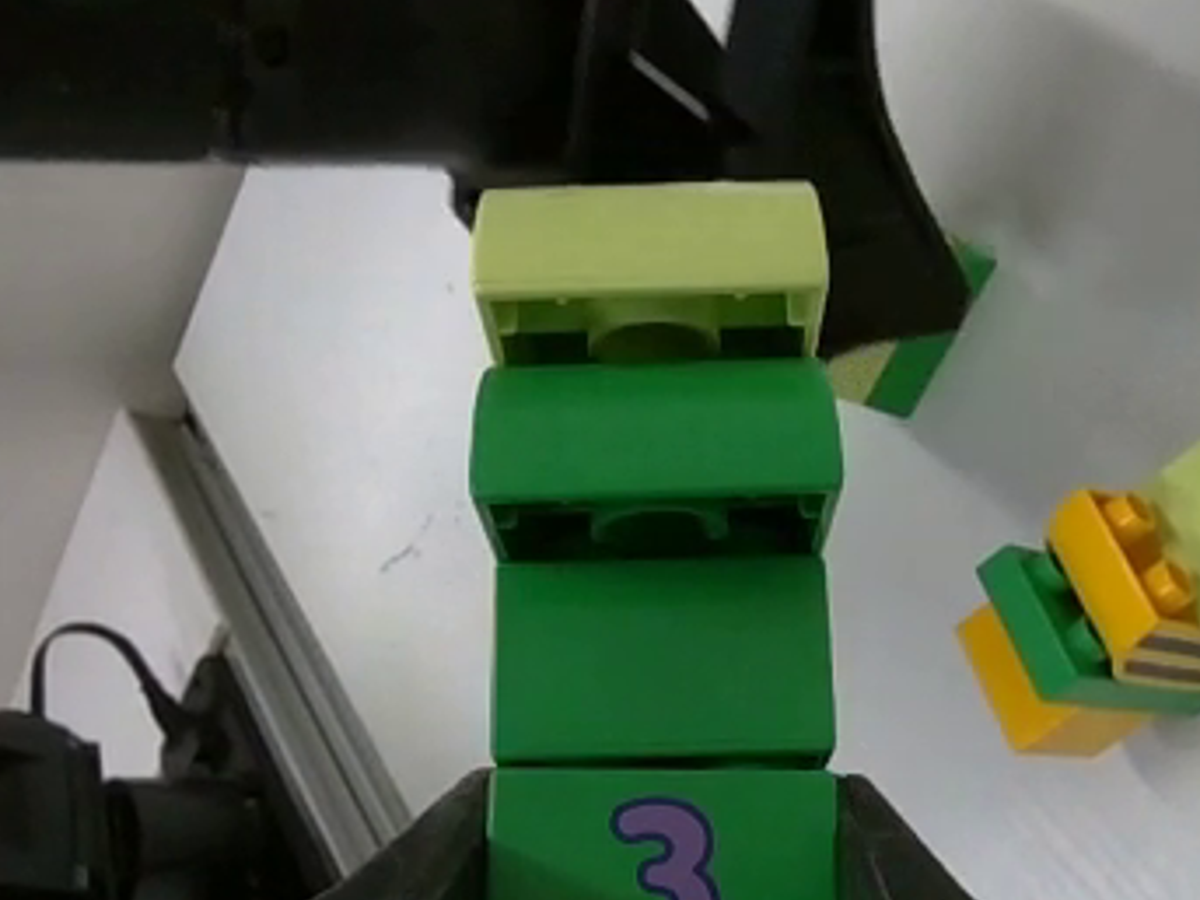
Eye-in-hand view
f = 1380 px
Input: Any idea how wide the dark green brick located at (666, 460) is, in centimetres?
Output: Around 1.8 cm.
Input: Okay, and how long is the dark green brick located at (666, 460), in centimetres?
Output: Around 3.2 cm.
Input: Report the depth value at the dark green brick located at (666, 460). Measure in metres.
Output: Around 0.121 m.
